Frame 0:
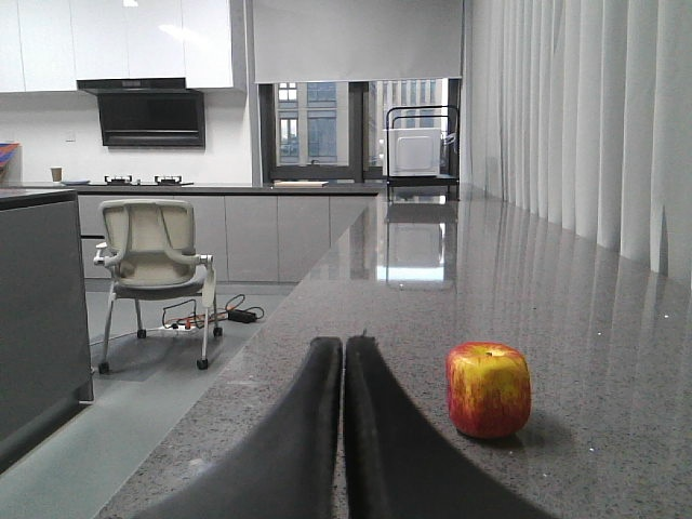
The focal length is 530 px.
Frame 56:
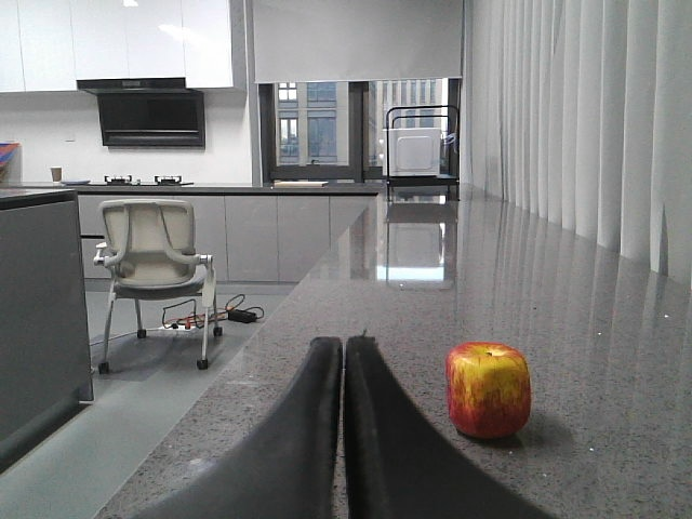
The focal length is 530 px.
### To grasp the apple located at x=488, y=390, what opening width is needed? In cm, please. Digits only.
6.2

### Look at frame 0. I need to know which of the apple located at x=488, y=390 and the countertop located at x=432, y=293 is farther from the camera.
countertop

